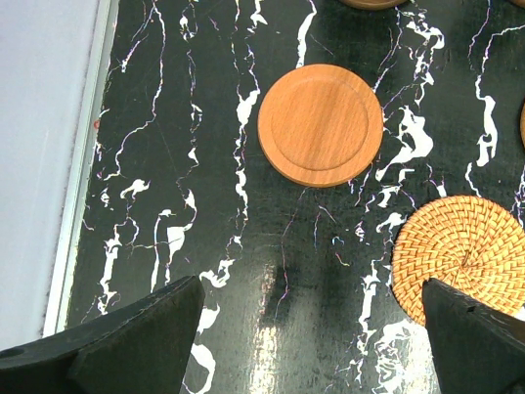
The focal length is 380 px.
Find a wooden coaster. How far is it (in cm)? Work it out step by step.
Position in the image: (320, 114)
Endpoints: (258, 125), (382, 125)
Span in the image = 382 - 258 = 124 px
Real span: about 8.9 cm
Distance = focal length * real span / span in the image = 380 * 8.9 / 124 = 27.3 cm
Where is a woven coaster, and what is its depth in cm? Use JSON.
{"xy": [461, 240], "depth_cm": 26.4}
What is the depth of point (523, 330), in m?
0.091
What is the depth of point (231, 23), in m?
0.288
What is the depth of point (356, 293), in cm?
27.0
